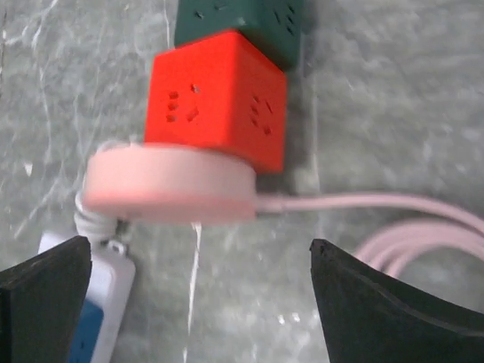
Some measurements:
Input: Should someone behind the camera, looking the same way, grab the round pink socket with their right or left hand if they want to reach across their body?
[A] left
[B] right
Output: [B]
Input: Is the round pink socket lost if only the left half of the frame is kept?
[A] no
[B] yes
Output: [A]
